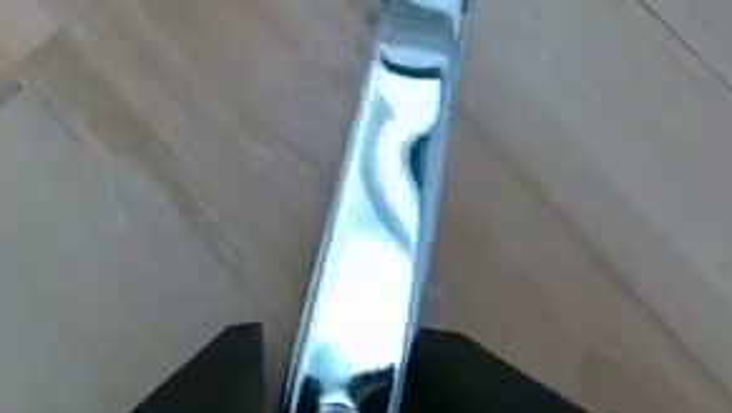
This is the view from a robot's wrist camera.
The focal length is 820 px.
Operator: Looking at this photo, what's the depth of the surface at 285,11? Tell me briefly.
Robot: Maybe 0.112 m.
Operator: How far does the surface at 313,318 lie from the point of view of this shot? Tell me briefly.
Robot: Approximately 0.105 m.
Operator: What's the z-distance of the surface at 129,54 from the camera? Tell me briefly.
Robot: About 0.109 m from the camera.
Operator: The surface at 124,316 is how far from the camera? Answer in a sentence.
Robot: It's roughly 0.104 m from the lens.
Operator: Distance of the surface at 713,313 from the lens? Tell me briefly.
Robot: Somewhere near 0.115 m.
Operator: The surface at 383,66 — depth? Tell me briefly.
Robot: Estimated at 0.111 m.
